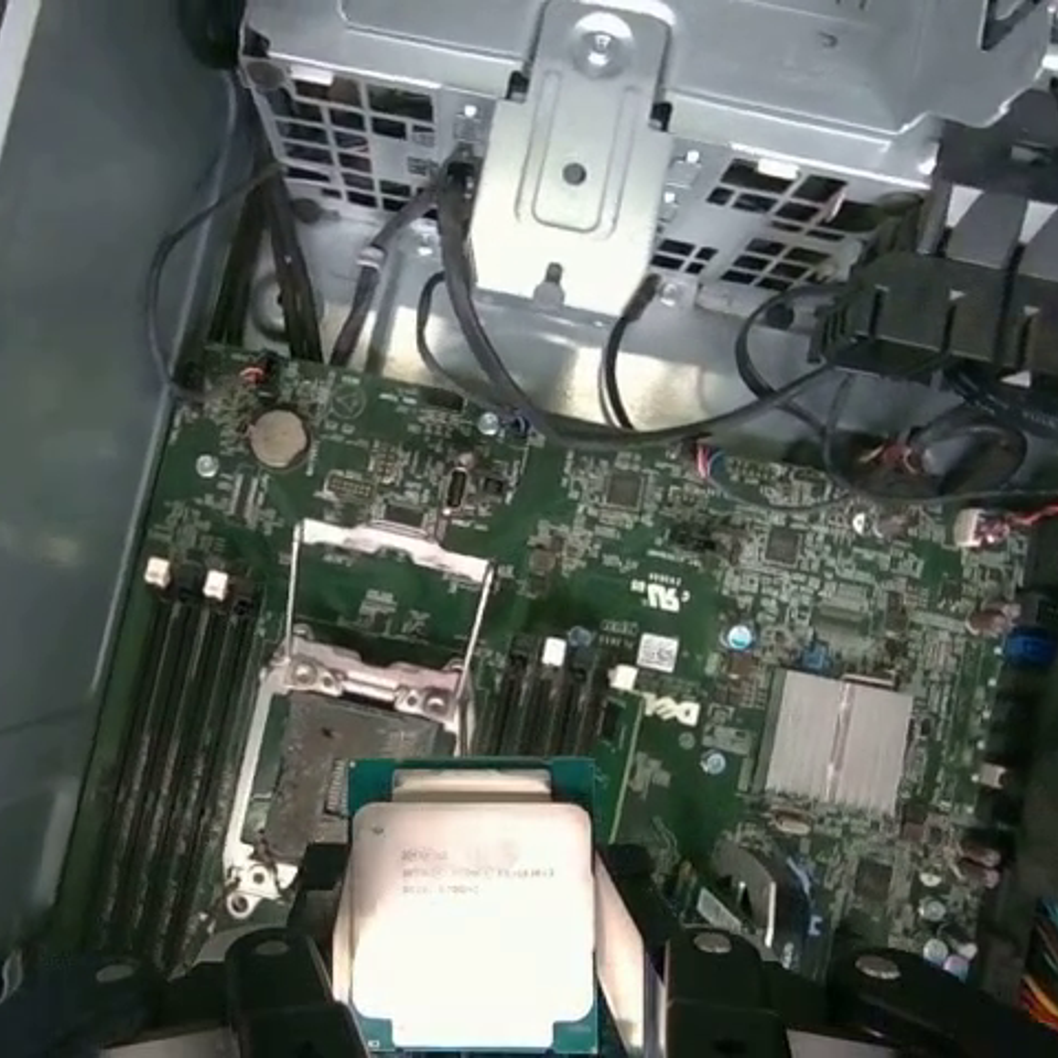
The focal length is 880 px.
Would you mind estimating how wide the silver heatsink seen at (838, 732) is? 4.6 centimetres
